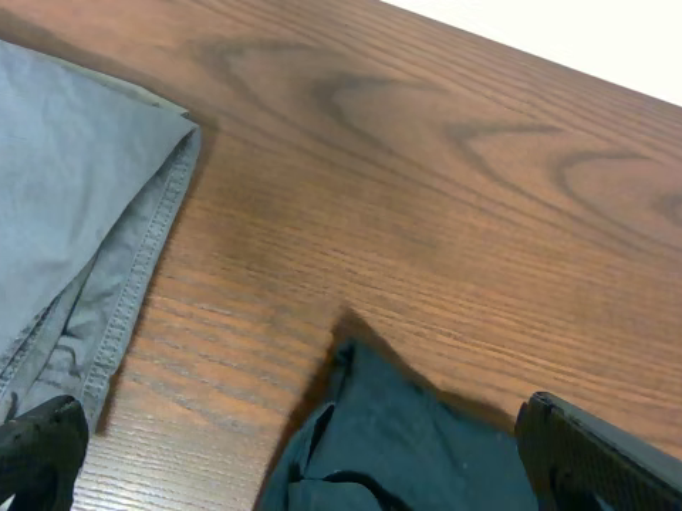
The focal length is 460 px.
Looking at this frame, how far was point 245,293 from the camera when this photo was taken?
304mm

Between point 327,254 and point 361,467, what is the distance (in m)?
0.141

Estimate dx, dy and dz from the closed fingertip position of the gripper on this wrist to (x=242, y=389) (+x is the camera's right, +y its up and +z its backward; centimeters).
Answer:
(-5.5, -5.2, -19.6)

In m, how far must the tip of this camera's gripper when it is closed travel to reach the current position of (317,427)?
0.215

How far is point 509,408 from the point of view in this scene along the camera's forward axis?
13.29 inches

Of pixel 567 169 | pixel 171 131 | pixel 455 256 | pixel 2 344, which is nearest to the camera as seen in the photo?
pixel 2 344

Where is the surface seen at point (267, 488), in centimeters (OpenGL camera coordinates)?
(-4.5, -14.4, -28.0)

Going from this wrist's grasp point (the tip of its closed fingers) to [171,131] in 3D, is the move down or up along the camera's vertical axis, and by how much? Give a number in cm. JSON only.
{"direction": "up", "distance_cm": 10.4}

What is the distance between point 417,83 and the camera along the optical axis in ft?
1.232

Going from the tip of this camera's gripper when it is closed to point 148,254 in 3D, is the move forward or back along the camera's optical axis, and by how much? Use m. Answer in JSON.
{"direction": "forward", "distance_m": 0.172}

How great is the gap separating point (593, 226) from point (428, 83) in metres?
0.178

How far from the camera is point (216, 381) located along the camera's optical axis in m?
0.287

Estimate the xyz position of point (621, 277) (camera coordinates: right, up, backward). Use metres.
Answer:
(0.224, -0.018, -0.387)

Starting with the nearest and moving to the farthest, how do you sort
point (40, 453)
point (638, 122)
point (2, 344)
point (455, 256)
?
point (40, 453) < point (2, 344) < point (455, 256) < point (638, 122)

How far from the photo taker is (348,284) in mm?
325

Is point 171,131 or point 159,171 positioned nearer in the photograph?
point 171,131

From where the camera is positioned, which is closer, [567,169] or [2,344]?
[2,344]

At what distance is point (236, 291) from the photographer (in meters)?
0.302

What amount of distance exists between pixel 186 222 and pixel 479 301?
0.218 m

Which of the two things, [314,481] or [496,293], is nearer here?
[314,481]

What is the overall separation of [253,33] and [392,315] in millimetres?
236

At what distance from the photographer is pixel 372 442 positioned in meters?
0.302

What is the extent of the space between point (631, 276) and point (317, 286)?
26.1cm

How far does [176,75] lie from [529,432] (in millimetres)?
322

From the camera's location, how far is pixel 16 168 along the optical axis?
22.3cm

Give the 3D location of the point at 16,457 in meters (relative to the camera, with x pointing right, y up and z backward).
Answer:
(-0.051, -0.032, -0.068)

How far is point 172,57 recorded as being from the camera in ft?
1.065
